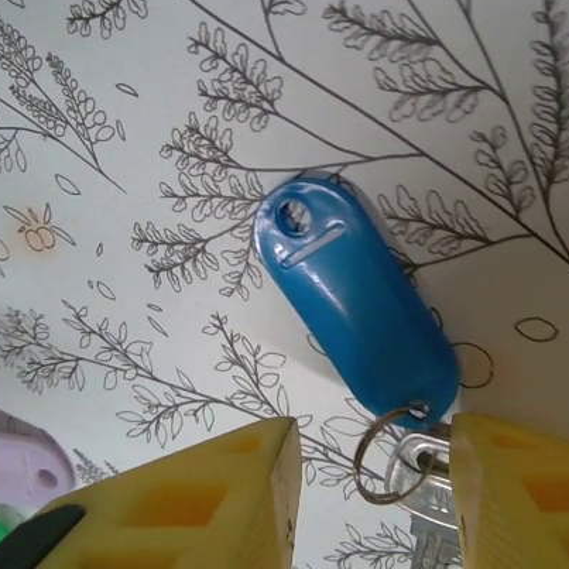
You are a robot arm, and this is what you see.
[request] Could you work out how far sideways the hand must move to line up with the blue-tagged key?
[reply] 0.3 cm left
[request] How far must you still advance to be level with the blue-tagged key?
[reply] ~1.1 cm
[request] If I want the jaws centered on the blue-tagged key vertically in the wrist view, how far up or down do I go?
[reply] 1.9 cm up
